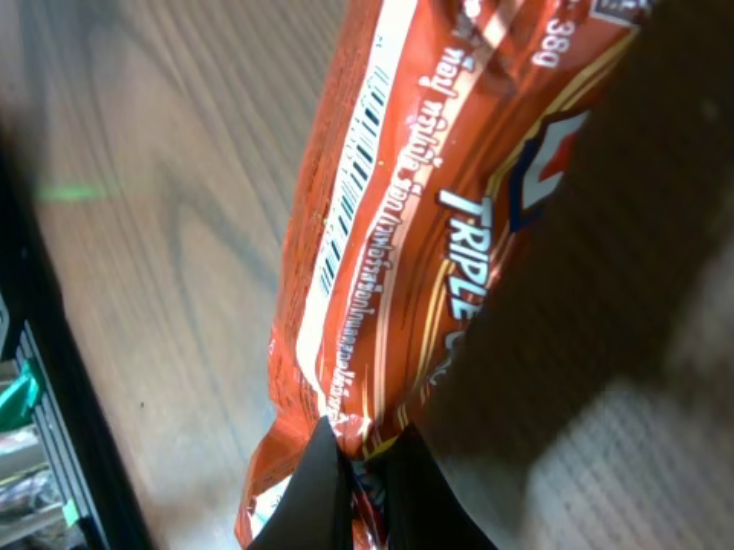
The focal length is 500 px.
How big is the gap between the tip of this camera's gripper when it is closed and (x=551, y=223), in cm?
6.3

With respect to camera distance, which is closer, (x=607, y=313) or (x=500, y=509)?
(x=607, y=313)

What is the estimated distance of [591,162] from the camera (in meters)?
0.099

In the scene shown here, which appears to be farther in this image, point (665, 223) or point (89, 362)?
point (89, 362)

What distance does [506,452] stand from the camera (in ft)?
0.395

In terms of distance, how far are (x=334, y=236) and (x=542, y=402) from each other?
6.6cm

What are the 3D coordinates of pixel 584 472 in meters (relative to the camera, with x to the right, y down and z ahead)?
(0.047, 0.043, 0.109)

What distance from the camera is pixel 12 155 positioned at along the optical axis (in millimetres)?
340

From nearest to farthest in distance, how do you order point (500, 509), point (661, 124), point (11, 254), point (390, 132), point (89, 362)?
point (390, 132), point (661, 124), point (500, 509), point (89, 362), point (11, 254)

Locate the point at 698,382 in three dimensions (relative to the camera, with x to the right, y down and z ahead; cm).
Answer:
(6.1, 2.0, 9.2)

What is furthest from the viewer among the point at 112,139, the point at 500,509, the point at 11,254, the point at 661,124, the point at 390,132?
the point at 11,254

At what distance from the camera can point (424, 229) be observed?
0.069 metres

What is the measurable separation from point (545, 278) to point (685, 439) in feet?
0.131

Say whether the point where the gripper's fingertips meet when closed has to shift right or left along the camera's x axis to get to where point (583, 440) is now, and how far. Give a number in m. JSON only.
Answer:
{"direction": "right", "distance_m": 0.049}

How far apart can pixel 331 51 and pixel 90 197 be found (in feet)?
0.611

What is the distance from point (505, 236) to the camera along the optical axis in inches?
2.76

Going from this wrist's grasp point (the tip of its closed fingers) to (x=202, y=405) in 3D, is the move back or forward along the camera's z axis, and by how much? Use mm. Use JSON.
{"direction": "forward", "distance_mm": 118}

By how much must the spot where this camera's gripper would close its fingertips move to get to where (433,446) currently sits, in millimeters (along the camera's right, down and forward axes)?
(20, 12, 40)

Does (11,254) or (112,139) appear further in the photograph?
(11,254)

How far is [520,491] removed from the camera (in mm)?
119

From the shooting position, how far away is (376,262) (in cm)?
7.2

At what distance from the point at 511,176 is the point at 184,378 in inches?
7.66

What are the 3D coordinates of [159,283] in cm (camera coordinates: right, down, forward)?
(-9.4, 0.4, 22.4)

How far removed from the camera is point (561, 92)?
0.062m

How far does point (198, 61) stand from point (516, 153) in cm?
15.6

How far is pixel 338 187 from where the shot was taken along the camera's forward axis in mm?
77

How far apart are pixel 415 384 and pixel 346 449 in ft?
0.048
